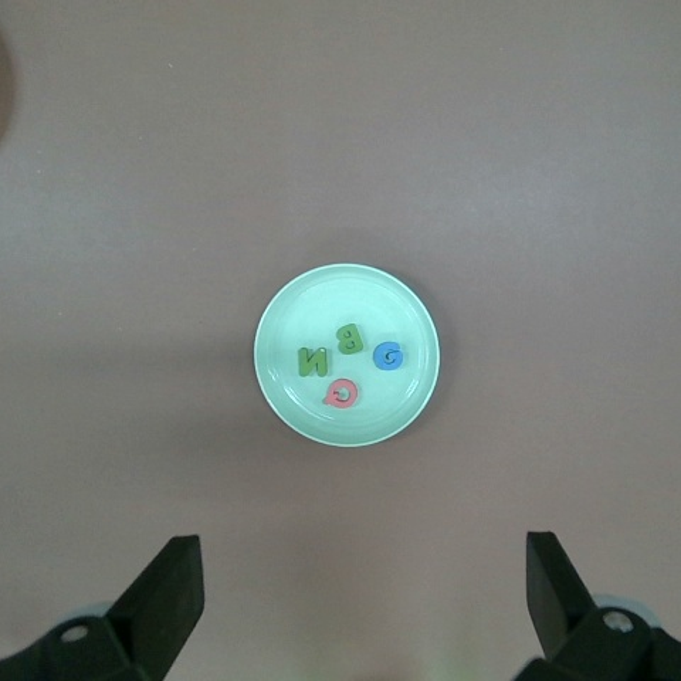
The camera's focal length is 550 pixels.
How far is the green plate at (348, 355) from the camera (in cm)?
58.6
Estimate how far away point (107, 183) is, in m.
0.59
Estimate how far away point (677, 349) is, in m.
0.60
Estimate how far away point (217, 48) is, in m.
0.57
